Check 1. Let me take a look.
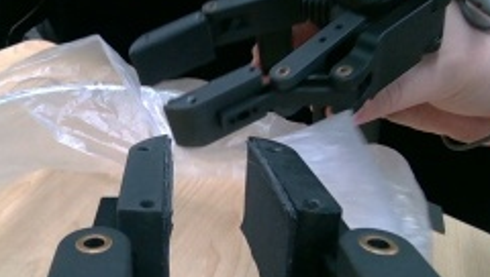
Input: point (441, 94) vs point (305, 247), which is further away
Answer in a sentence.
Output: Of point (441, 94) and point (305, 247), the more distant from the viewpoint is point (441, 94).
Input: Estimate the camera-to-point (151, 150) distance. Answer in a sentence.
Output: Point (151, 150) lies at roughly 9.8 cm from the camera.
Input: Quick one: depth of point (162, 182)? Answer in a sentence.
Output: Seen from the camera, point (162, 182) lies at a depth of 8.3 cm.
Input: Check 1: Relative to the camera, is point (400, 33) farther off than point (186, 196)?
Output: no
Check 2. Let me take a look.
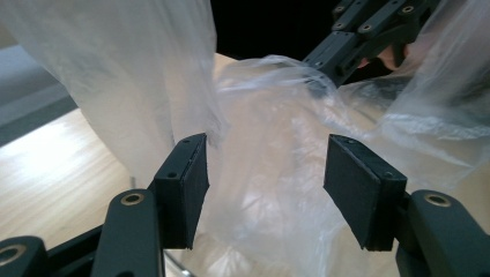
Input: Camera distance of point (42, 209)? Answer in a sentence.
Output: The range from the camera to point (42, 209) is 27.3 cm.
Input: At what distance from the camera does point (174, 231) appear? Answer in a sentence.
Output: Point (174, 231) has a depth from the camera of 7.2 cm.
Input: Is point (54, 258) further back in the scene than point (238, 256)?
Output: no
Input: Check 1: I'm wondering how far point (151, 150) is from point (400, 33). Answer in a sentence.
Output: Measured in 3D, the distance from point (400, 33) to point (151, 150) is 12.4 cm.
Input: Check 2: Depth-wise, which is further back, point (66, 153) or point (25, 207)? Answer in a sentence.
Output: Looking at point (66, 153) and point (25, 207), the one further back is point (66, 153).
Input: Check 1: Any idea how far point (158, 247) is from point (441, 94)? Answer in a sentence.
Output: From point (158, 247) to point (441, 94) it is 18.5 cm.
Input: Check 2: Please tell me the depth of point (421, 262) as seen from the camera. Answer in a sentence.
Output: The estimated depth of point (421, 262) from the camera is 5.8 cm.
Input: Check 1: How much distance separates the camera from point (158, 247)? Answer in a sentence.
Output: The z-distance from the camera to point (158, 247) is 7.4 cm.
